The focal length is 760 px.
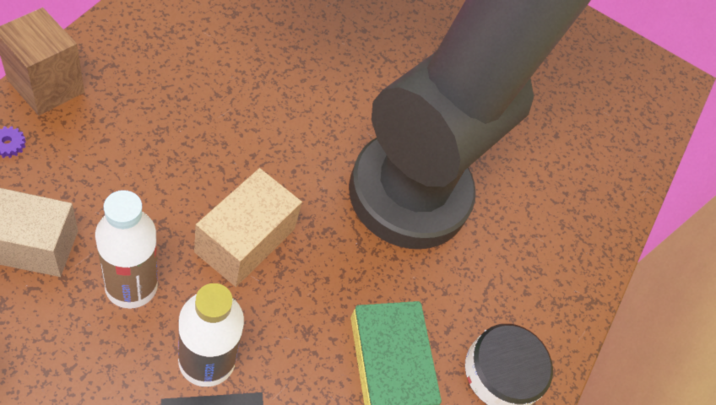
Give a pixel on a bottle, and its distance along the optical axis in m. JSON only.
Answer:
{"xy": [127, 251], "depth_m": 0.658}

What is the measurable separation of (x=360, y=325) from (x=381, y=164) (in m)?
0.194

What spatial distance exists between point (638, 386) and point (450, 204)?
17.87 inches

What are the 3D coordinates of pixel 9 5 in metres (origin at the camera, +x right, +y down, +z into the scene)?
(-0.833, -0.471, 1.824)

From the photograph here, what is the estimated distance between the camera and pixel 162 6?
96.2 centimetres

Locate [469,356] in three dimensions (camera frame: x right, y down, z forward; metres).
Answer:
(0.114, 0.158, 0.784)

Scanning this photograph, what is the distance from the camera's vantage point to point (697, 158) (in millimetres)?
2032

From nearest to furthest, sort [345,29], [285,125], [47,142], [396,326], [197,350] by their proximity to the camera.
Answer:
[197,350] < [396,326] < [47,142] < [285,125] < [345,29]

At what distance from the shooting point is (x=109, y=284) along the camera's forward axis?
0.719 m

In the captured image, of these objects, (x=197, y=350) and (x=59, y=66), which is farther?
(x=59, y=66)

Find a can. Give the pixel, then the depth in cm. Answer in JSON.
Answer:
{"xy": [508, 366], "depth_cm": 76.7}

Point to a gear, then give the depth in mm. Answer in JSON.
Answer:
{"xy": [15, 142], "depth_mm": 812}

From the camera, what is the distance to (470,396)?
78.0cm

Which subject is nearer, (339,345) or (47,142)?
(339,345)

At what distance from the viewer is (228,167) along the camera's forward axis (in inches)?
33.87

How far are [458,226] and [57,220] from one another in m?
0.415

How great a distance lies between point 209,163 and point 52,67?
191mm

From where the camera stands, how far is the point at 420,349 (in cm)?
76.3

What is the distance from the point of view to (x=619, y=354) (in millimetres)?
1251

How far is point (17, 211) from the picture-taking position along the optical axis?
2.361 ft
